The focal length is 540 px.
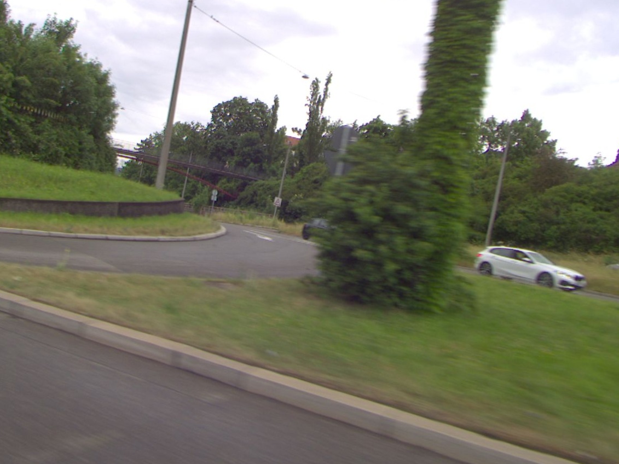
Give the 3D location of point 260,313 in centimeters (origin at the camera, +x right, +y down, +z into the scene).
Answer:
(-74, 116, 799)

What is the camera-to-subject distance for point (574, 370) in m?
6.72

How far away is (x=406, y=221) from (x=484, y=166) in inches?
2425

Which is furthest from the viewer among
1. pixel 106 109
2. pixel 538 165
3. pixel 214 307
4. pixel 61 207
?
pixel 538 165

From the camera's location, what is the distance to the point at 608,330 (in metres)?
9.98

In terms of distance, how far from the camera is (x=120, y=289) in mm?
8471

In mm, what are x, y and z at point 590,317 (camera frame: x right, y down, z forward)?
(5207, 1545, 11060)

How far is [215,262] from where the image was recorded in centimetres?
1527

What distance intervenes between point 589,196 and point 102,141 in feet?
133

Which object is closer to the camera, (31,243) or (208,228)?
(31,243)

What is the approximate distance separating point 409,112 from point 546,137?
239 ft

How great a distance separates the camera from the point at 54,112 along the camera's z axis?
92.3ft

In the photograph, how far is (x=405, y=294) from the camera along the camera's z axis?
9.74 meters

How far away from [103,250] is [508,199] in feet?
152

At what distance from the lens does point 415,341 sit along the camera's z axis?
7.45 meters

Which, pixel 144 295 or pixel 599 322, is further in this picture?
pixel 599 322

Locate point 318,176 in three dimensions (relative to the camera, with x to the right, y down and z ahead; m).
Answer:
(1.14, -7.76, 79.10)

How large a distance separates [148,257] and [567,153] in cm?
5084

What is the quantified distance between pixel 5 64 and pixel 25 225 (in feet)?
39.7

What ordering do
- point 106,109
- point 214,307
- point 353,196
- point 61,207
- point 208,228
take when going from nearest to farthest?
point 214,307
point 353,196
point 61,207
point 208,228
point 106,109

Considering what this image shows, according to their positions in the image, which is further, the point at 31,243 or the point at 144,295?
the point at 31,243

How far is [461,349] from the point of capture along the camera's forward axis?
24.1 ft

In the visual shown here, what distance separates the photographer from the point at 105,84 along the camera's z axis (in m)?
30.1
